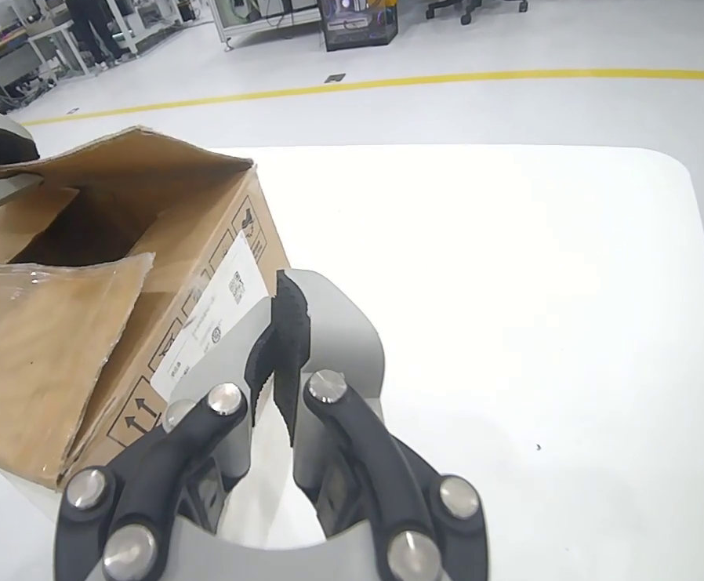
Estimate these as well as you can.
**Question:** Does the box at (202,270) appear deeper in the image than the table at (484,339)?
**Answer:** No

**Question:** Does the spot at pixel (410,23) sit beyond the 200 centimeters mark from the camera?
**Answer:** Yes

